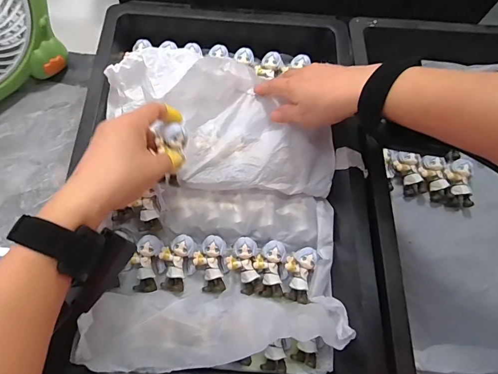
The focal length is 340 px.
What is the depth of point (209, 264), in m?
0.38
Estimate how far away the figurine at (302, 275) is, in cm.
39.2
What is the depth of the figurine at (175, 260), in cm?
39.1
